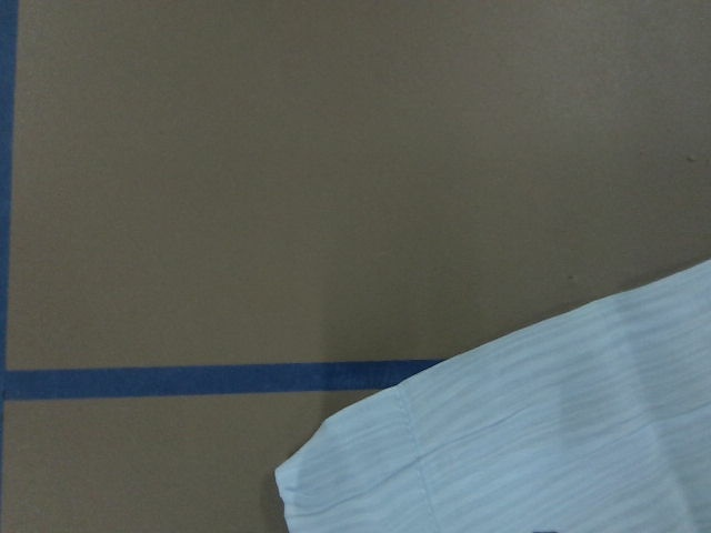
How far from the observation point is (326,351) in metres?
0.181

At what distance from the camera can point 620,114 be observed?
20.0 centimetres

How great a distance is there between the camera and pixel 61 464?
0.558 ft

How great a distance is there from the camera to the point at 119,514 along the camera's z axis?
0.558 ft

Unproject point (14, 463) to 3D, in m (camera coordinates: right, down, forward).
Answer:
(-0.112, 0.064, 0.169)

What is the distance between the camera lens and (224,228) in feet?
0.599

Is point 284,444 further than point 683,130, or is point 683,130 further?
point 683,130

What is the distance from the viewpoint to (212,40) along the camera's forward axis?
18.9cm

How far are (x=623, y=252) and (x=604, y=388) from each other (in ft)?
0.168

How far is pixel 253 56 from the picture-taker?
0.189m

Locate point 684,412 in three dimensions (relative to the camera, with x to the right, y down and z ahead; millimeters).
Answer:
(122, 53, 190)

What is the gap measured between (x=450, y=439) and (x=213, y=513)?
0.084m

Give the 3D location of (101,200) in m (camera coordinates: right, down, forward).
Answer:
(-0.088, -0.024, 0.180)

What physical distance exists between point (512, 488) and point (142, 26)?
212 millimetres

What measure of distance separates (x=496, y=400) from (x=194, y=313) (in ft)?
0.362

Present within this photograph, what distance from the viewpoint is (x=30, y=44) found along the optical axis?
0.183 meters

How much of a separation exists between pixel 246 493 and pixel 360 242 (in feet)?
0.310

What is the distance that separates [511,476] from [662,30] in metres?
0.184

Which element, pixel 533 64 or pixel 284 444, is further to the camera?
pixel 533 64

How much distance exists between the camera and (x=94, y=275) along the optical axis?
177mm

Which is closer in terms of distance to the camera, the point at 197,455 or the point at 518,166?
the point at 197,455
